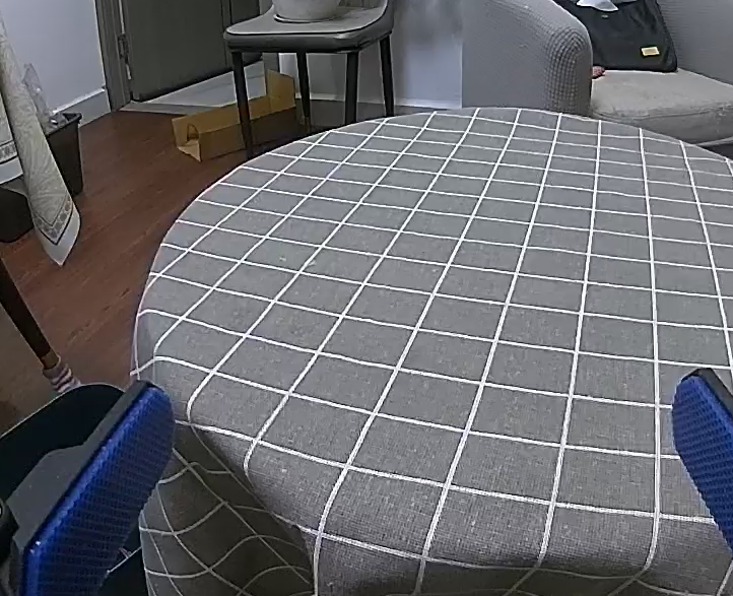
What depth would a depth sensor at the camera report for the surface at <613, 425>? No need to be exact.

about 0.25 metres

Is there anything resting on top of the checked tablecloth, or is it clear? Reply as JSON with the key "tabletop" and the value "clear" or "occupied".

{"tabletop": "clear"}

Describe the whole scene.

A round table covered with a grey cloth with white grid lines fills most of the view, with the blue-padded fingers of a gripper at the lower left and right edges. Behind it are a dark-legged chair with a pale container on its seat, a cardboard box on the floor, and a light grey armchair with a dark bag on it. The room has a reddish-brown wooden floor, pale walls and a grey door.

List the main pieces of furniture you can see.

A round table, a chair and an armchair.

How far does the surface at <399, 70> lie from the point of view of this shot? No need to be exact.

about 1.93 metres

Which has more distance from the camera: the round table located at <525, 267> or the surface at <106, 92>?

the surface at <106, 92>

